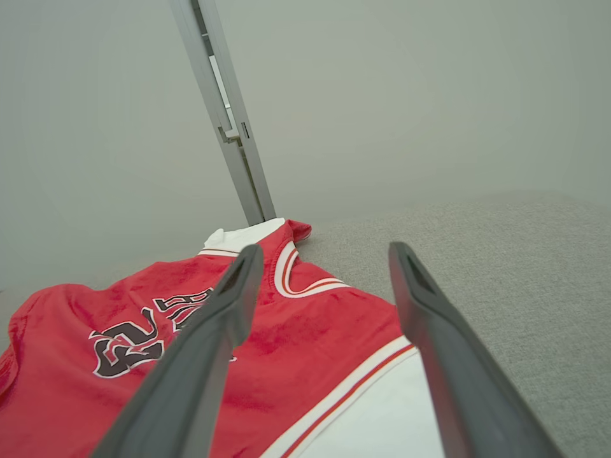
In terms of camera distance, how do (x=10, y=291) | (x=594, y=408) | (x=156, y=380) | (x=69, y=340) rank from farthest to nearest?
(x=10, y=291)
(x=69, y=340)
(x=594, y=408)
(x=156, y=380)

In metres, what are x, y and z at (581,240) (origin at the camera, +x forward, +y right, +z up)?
(0.318, 0.293, -0.013)

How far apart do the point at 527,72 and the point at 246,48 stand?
57.1 cm

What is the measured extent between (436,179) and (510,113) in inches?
7.92

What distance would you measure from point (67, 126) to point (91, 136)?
0.06 metres

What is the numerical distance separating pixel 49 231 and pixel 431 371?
1.05 metres

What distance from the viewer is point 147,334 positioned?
32.0 cm

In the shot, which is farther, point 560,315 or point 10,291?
point 10,291

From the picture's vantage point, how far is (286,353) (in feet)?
0.85

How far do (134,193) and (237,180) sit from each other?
0.859ft

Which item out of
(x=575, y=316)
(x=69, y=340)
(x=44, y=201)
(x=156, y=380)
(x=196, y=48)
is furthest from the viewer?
(x=44, y=201)

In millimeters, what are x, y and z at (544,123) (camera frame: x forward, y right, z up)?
(656, 520, 229)

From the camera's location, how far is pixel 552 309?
0.25 metres

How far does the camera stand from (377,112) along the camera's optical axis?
668mm

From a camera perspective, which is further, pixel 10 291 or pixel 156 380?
pixel 10 291

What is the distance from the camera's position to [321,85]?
65.0 cm

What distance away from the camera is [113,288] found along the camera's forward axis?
15.36 inches

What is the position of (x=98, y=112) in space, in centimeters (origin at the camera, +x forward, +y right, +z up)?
(69.7, -45.9, 25.8)

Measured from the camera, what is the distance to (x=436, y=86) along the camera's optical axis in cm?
63.7

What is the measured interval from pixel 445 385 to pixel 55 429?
12.11 inches

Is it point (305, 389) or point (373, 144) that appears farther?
point (373, 144)

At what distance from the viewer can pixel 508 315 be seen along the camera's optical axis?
0.822ft

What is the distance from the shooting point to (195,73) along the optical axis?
25.68 inches
